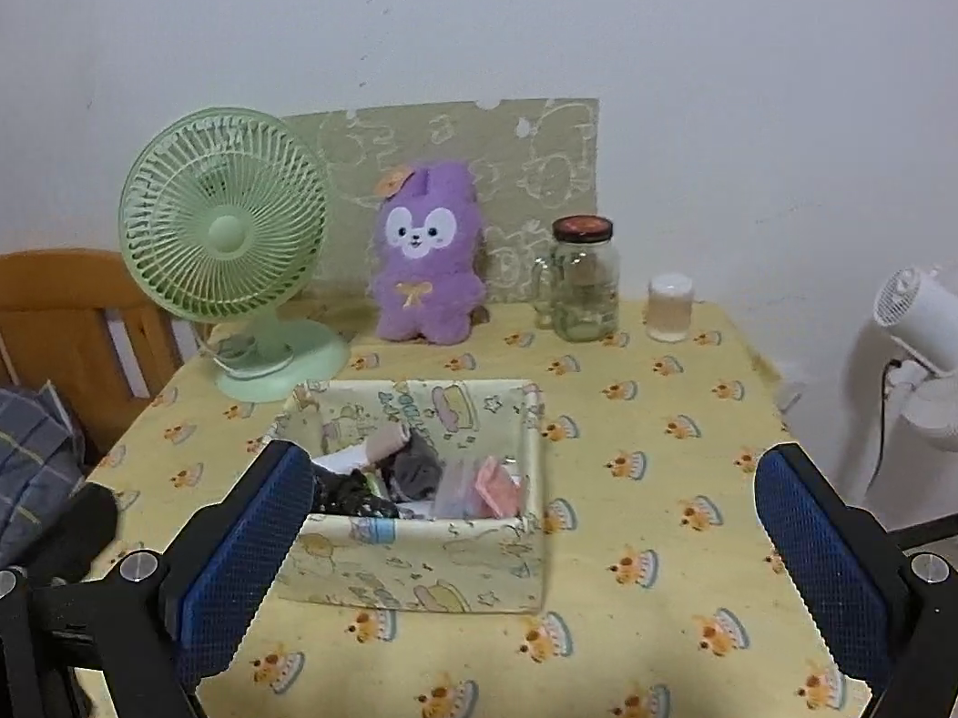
Spin the picture a full turn in its own plane. Which side of the green desk fan is the purple plush on then, right or left? right
If a hook dragged the green desk fan horizontally until it lined up with the picture's centre, would it move right or left? right
Would the green desk fan need a longer hook than the purple plush to pull it in to the camera? no
In the OpenGL convention, where the camera looks down the negative z axis, which object has a z value nearer to zero, the green desk fan or the purple plush? the green desk fan
